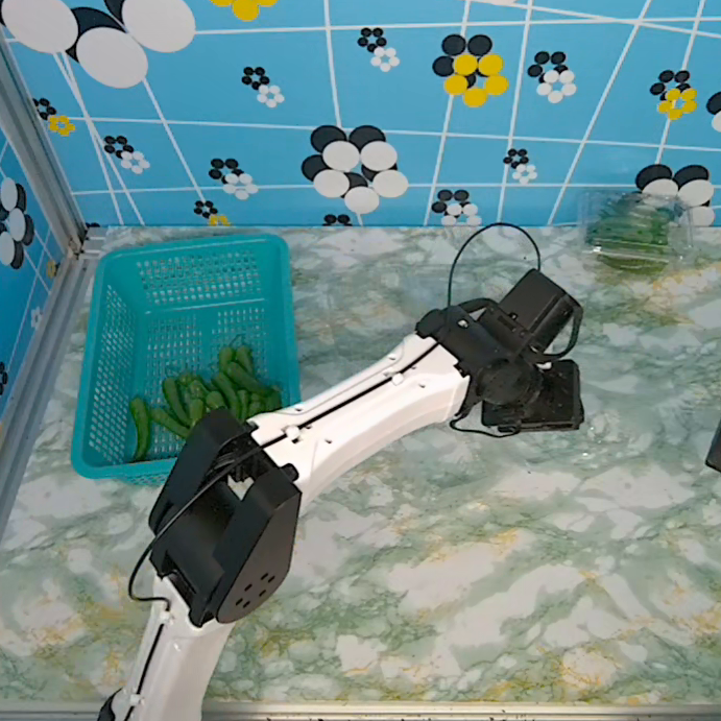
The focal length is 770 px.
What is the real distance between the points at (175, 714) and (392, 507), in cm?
37.2
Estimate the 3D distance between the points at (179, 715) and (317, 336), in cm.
56.0
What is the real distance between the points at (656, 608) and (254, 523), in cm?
57.3
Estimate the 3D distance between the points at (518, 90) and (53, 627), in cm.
88.4
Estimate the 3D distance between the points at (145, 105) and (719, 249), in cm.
89.5
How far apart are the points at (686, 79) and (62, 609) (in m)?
1.03
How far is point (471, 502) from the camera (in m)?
0.94
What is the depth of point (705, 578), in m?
0.88
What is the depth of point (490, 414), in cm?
80.7
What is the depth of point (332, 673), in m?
0.82
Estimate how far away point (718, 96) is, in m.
1.08
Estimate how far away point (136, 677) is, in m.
0.61
